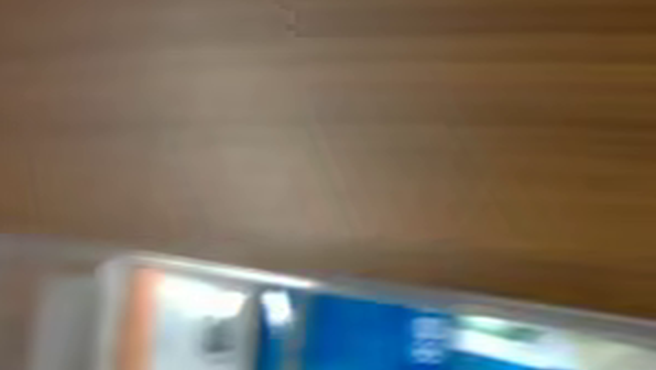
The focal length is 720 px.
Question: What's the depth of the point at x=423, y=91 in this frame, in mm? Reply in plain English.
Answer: Looking through the camera, the point at x=423, y=91 is about 324 mm away.

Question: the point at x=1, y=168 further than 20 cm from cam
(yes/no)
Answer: Yes

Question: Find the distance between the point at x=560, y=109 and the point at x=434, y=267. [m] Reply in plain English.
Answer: The estimated distance from the point at x=434, y=267 to the point at x=560, y=109 is 0.089 m.

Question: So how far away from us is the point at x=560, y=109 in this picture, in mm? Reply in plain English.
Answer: Measured from the camera, the point at x=560, y=109 is 296 mm away.

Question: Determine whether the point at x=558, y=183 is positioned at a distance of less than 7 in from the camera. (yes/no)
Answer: No

